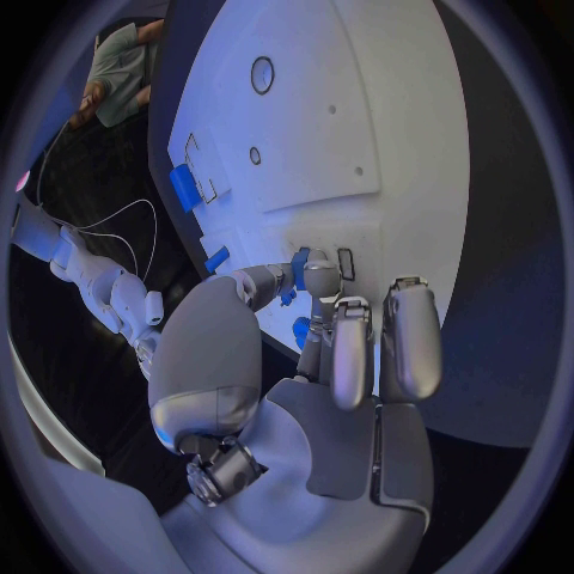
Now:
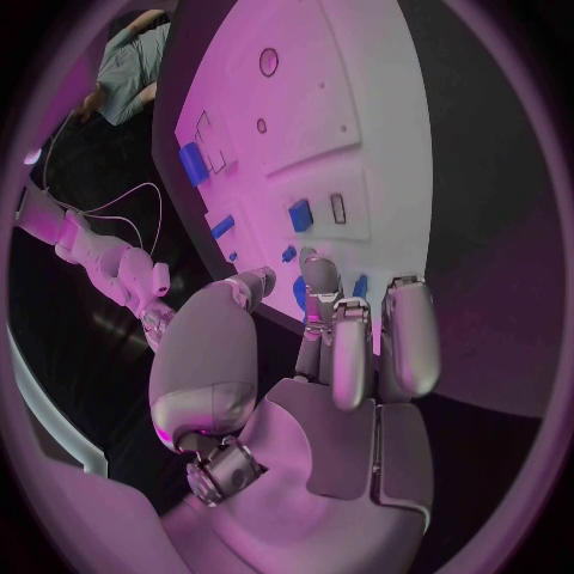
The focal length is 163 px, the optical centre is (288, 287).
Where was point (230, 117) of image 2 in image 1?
[221, 141]
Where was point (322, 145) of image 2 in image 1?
[330, 189]
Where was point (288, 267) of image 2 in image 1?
[288, 310]
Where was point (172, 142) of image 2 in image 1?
[166, 160]
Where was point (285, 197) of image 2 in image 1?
[284, 240]
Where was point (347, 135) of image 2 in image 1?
[363, 181]
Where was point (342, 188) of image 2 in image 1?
[352, 243]
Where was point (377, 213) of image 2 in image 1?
[392, 273]
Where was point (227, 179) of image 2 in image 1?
[221, 208]
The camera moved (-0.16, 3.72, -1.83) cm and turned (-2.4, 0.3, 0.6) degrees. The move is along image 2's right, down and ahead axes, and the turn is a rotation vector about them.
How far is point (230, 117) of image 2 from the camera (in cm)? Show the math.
In image 1: (221, 141)
Lens distortion: too large to triangulate
Estimated depth ≈ 14.7 cm
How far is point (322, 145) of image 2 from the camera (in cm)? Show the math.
In image 1: (330, 189)
Lens distortion: too large to triangulate
Estimated depth ≈ 10.9 cm
